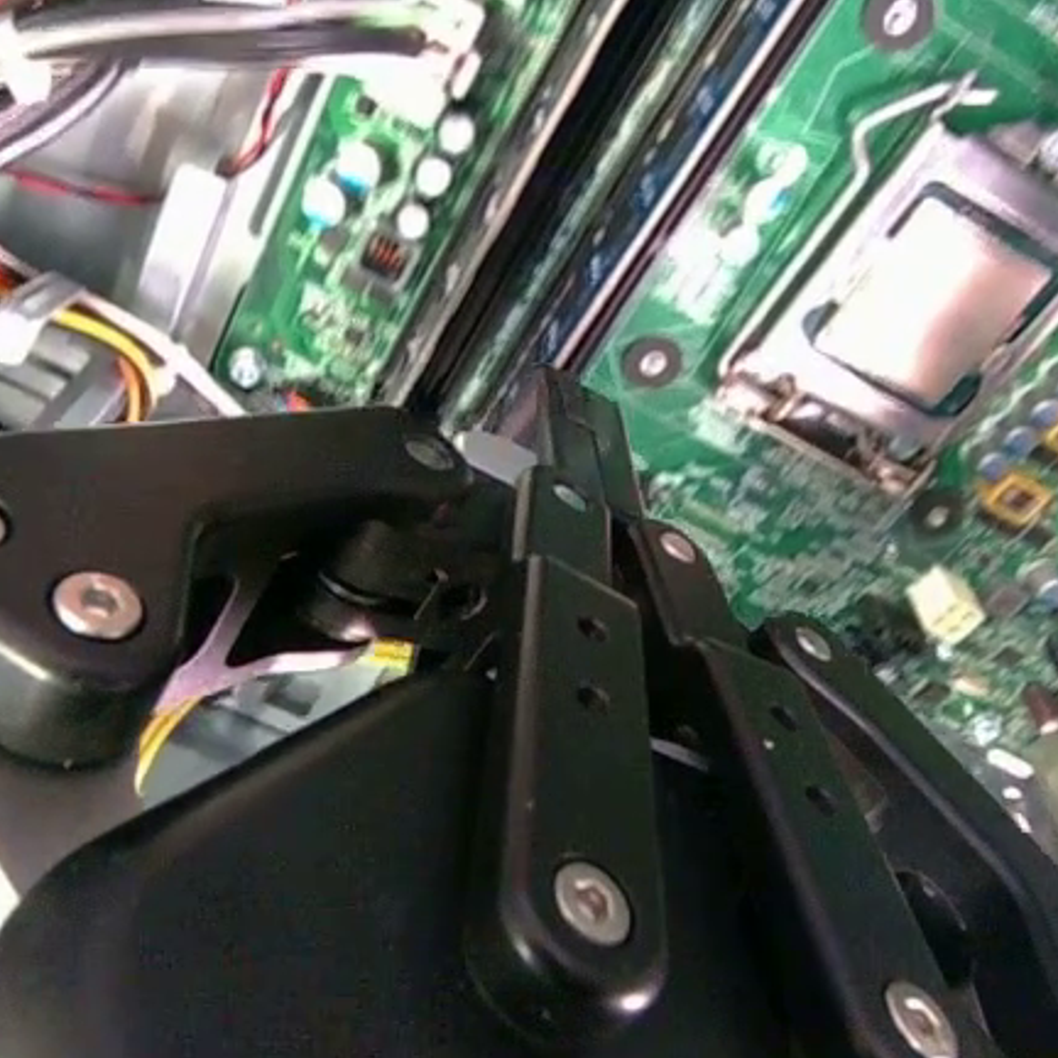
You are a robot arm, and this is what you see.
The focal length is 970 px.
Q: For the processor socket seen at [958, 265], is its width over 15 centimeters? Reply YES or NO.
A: NO
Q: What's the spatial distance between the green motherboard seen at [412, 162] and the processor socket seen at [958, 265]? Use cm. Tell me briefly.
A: roughly 10.2 centimeters
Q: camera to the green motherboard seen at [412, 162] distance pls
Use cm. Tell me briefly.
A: 17.4 centimeters from the camera.
